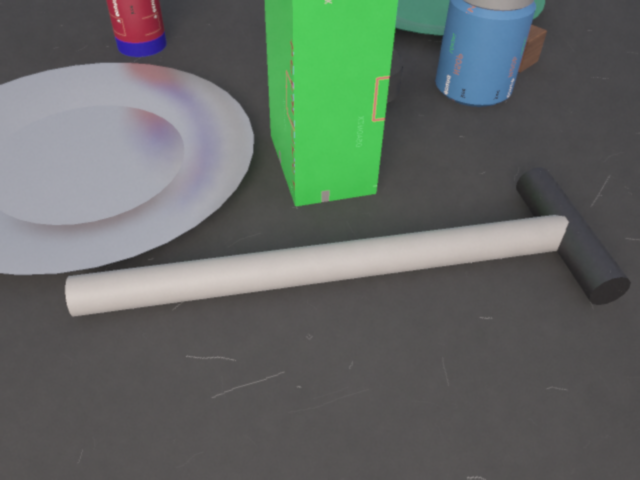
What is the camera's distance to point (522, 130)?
519 millimetres

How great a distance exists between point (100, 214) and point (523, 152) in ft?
1.117

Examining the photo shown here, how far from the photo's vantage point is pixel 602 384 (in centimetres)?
34.0

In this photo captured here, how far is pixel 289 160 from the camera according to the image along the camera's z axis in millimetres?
434

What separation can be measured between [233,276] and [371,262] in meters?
0.087

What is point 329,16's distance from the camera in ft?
1.131

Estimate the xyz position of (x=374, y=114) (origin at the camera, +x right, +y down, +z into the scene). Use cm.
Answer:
(3.7, -8.5, 40.2)

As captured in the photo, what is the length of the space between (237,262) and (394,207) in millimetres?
137

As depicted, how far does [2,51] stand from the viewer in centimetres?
60.0

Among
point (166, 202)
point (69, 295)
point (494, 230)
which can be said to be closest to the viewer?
point (69, 295)

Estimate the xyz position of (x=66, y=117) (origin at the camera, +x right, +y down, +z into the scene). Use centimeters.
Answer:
(-21.9, -10.6, 51.3)

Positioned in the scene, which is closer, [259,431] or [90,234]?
[259,431]

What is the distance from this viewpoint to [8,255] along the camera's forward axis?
0.385 m

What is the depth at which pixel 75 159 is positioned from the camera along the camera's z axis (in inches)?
18.56

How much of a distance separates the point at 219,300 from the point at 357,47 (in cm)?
18.0

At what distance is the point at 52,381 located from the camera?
335 millimetres

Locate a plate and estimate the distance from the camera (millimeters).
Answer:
(111, 162), 470 millimeters

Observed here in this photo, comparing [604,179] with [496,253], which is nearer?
[496,253]
